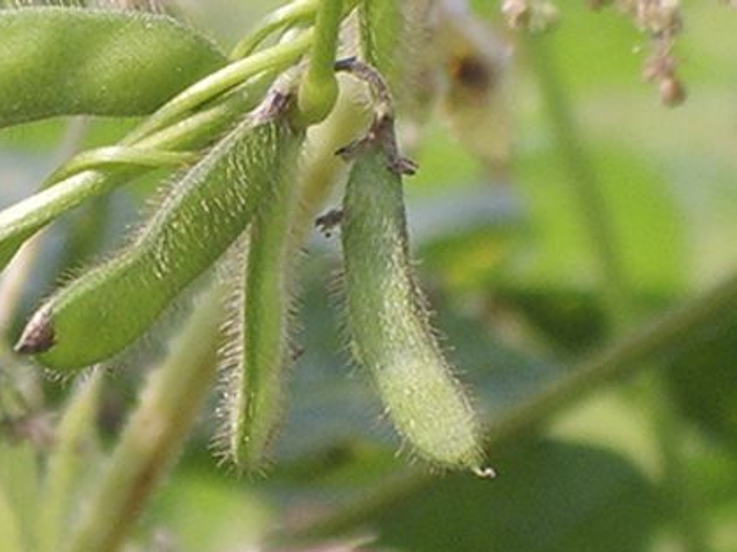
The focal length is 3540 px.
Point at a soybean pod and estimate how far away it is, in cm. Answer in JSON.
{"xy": [398, 312], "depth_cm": 39.5}
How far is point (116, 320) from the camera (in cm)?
39.3
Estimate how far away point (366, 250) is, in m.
0.398
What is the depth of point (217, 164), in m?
0.395
